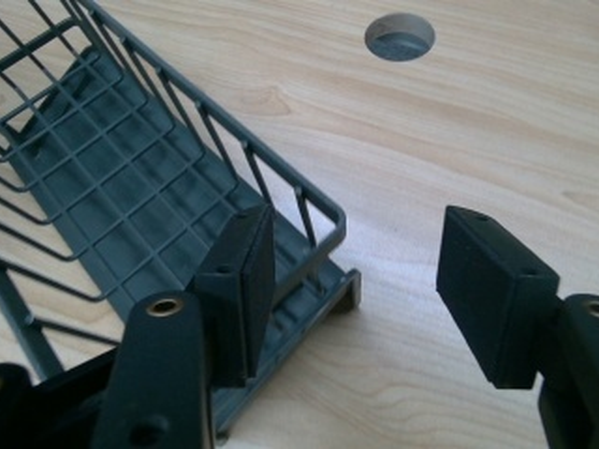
1. Which one is more distant from the lens: pixel (251,77) or pixel (414,180)?
Pixel (251,77), by depth.
2. Range to pixel (515,305) (millimeters)?
About 72mm from the camera.
3. How far into the scene is pixel (553,231), counting from the camera (millimeters)?
I'd estimate 207mm.
4. quick check: pixel (380,339) or pixel (521,255) closer to cam?
It's pixel (521,255).
